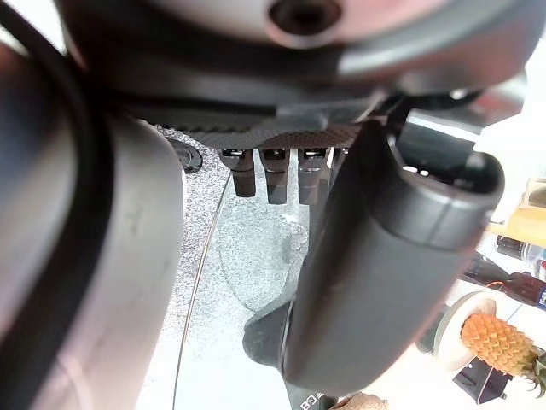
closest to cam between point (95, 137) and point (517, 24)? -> Point (517, 24).
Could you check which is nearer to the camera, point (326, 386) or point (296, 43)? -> Point (296, 43).
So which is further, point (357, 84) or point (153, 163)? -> Point (153, 163).
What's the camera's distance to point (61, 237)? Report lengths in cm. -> Approx. 6.2 cm.
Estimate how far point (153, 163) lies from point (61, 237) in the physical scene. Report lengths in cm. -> Approx. 3.0 cm.
